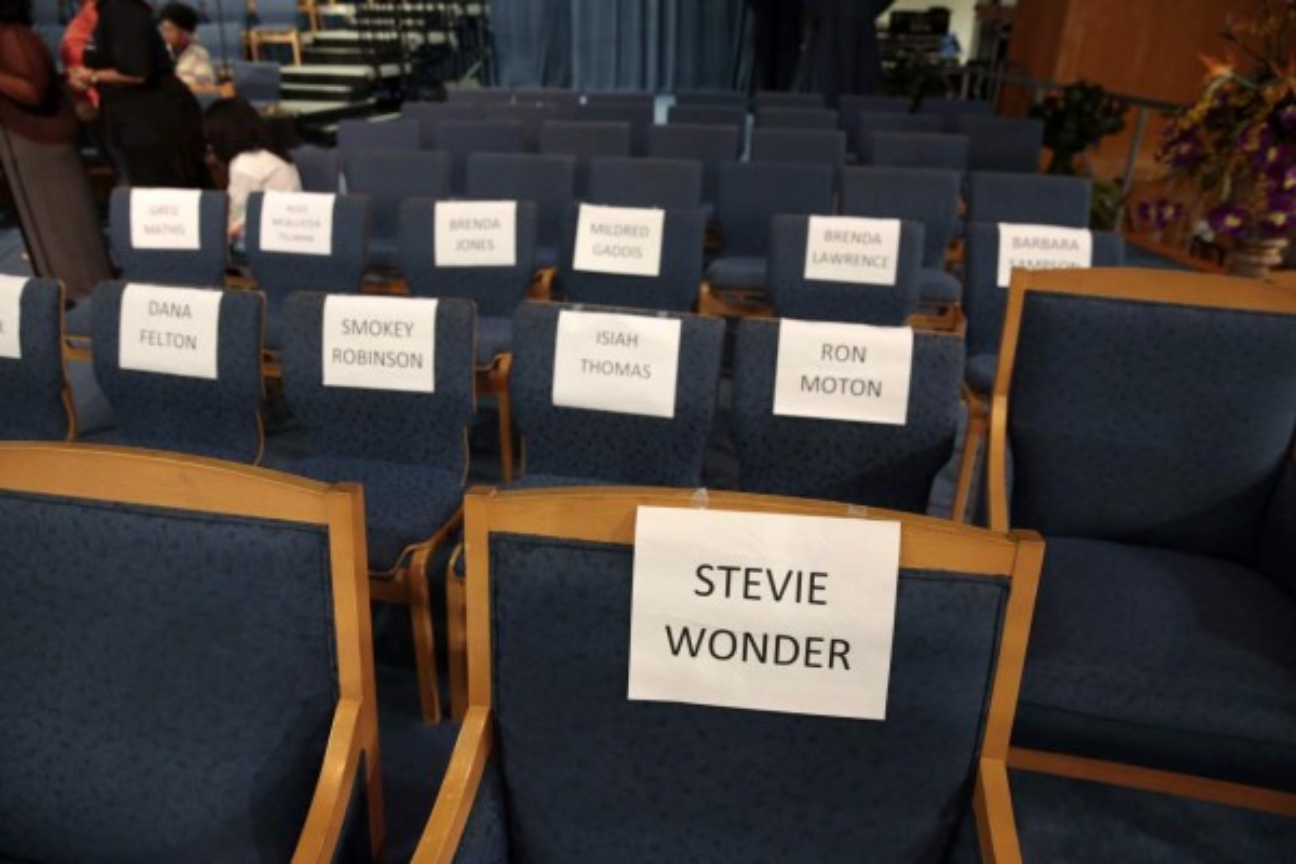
Operator: I'd like the distance from the camera to the chair backrest located at x=845, y=441. Use a full sentence.
Robot: Looking through the camera, the chair backrest located at x=845, y=441 is about 207 centimeters away.
Operator: Pick the farther one: the printed name card located at x=763, y=612 or the blue upholstered chair located at x=392, y=456. Use a full sentence.
Robot: Of the printed name card located at x=763, y=612 and the blue upholstered chair located at x=392, y=456, the more remote from the camera is the blue upholstered chair.
Operator: Using depth, how far is the printed name card located at x=763, y=612 from the chair backrest located at x=845, y=441? Use a full sentence.
Robot: Measured point to point, the printed name card located at x=763, y=612 and the chair backrest located at x=845, y=441 are 83 centimeters apart.
Operator: distance camera the spot at x=515, y=579
Use a full sentence.
Robot: The depth of the spot at x=515, y=579 is 135 centimeters.
Operator: dist the blue upholstered chair located at x=392, y=456 to the spot at x=800, y=564? Use a full sentence.
Robot: The estimated distance from the spot at x=800, y=564 to the blue upholstered chair located at x=392, y=456 is 124 centimeters.
Operator: Camera-to-spot at x=534, y=569 range? Use a full sentence.
Robot: The spot at x=534, y=569 is at a depth of 134 centimeters.
Operator: For this image, determine the depth of the spot at x=800, y=564. Use a full sentence.
Robot: Measured from the camera, the spot at x=800, y=564 is 128 centimeters away.
